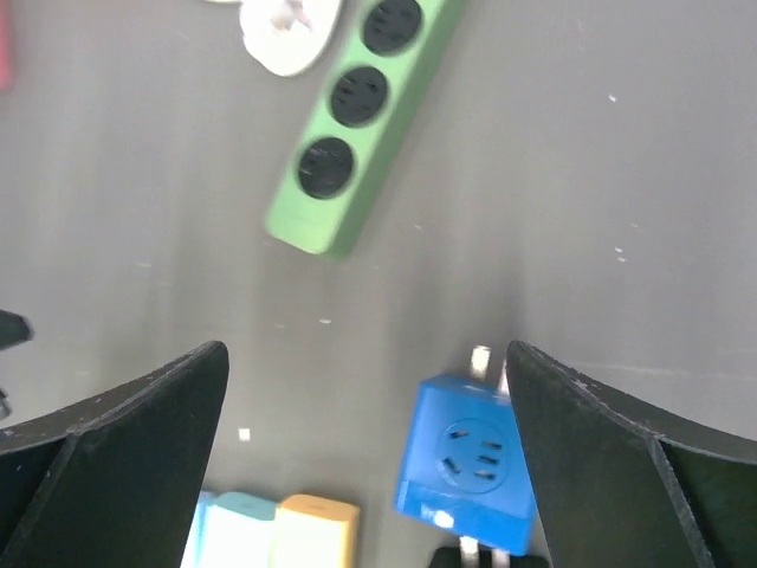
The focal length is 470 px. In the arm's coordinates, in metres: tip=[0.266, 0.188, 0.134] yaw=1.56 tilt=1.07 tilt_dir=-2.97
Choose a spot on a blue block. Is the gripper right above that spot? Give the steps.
Blue block: at (464, 484)
Going straight down, the gripper lands at: (435, 357)
Gap right in the picture: about 0.023 m
Gap up in the picture: about -0.055 m
Picture right, in the arm's axes = (cos(yaw), sin(yaw)) = (cos(1.56), sin(1.56)) = (0.011, 1.000)
Picture up, in the arm's axes = (-sin(yaw), cos(yaw)) = (-1.000, 0.011)
Move = gap right * picture right + gap up * picture up = 0.023 * (0.011, 1.000) + (-0.055) * (-1.000, 0.011) = (0.055, 0.022) m
New position = tip + move = (0.266, 0.188) + (0.055, 0.022) = (0.321, 0.210) m
Length of the move = sqrt(0.055^2 + 0.022^2) = 0.059 m
Lined up (within 0.02 m)? 0.059 >= 0.02, so no
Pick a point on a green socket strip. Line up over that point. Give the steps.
Green socket strip: at (345, 153)
Going straight down, the gripper lands at: (435, 357)
Gap right in the picture: about -0.042 m
Gap up in the picture: about 0.113 m
Picture right, in the arm's axes = (cos(yaw), sin(yaw)) = (cos(1.56), sin(1.56)) = (0.011, 1.000)
Picture up, in the arm's axes = (-sin(yaw), cos(yaw)) = (-1.000, 0.011)
Move = gap right * picture right + gap up * picture up = -0.042 * (0.011, 1.000) + 0.113 * (-1.000, 0.011) = (-0.113, -0.041) m
New position = tip + move = (0.266, 0.188) + (-0.113, -0.041) = (0.153, 0.147) m
Length of the move = sqrt((-0.113)^2 + (-0.041)^2) = 0.120 m
Lined up before moving (within 0.02 m)? 0.120 >= 0.02, so no
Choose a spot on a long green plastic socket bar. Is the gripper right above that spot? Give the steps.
Long green plastic socket bar: at (324, 227)
Going straight down, the gripper lands at: (435, 357)
Gap right in the picture: about -0.056 m
Gap up in the picture: about 0.071 m
Picture right, in the arm's axes = (cos(yaw), sin(yaw)) = (cos(1.56), sin(1.56)) = (0.011, 1.000)
Picture up, in the arm's axes = (-sin(yaw), cos(yaw)) = (-1.000, 0.011)
Move = gap right * picture right + gap up * picture up = -0.056 * (0.011, 1.000) + 0.071 * (-1.000, 0.011) = (-0.072, -0.055) m
New position = tip + move = (0.266, 0.188) + (-0.072, -0.055) = (0.194, 0.133) m
Length of the move = sqrt((-0.072)^2 + (-0.055)^2) = 0.091 m
Lined up (within 0.02 m)? 0.091 >= 0.02, so no
